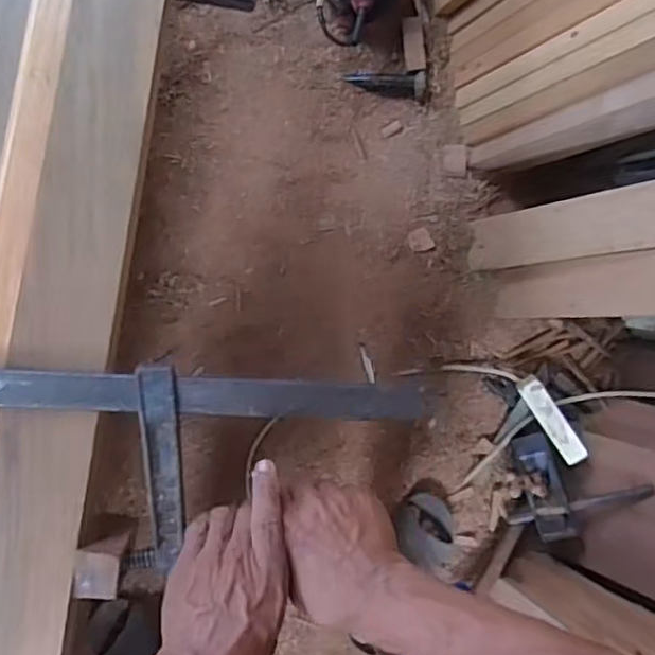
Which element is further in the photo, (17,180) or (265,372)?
(265,372)

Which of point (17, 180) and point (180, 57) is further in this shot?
point (180, 57)

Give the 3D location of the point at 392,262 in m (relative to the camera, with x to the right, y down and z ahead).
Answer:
(0.118, -0.120, 1.201)

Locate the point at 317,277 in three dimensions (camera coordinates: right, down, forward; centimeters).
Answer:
(-1.9, -9.5, 122.3)

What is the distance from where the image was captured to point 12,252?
52.0cm

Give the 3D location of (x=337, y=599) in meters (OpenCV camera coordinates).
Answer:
(0.007, 0.196, 0.499)

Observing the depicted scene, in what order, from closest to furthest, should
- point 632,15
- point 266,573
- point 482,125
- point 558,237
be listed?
1. point 266,573
2. point 632,15
3. point 558,237
4. point 482,125

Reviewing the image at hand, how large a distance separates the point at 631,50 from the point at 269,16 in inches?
25.48

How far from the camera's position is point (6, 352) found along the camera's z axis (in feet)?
1.69

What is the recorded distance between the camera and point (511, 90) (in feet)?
3.54

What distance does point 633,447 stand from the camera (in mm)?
1168

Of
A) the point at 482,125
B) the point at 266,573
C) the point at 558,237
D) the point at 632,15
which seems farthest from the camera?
the point at 482,125

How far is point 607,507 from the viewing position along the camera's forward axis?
119.8cm

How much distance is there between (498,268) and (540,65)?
33.8cm

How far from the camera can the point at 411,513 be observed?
119.2 centimetres

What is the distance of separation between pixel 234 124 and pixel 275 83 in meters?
0.11

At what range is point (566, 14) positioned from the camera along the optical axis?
95.7cm

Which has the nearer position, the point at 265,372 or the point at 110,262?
the point at 110,262

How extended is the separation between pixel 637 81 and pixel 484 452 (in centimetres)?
66.5

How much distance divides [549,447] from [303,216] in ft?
1.96

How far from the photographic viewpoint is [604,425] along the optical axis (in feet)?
4.14

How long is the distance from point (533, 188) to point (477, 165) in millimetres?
182

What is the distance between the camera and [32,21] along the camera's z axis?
0.54m
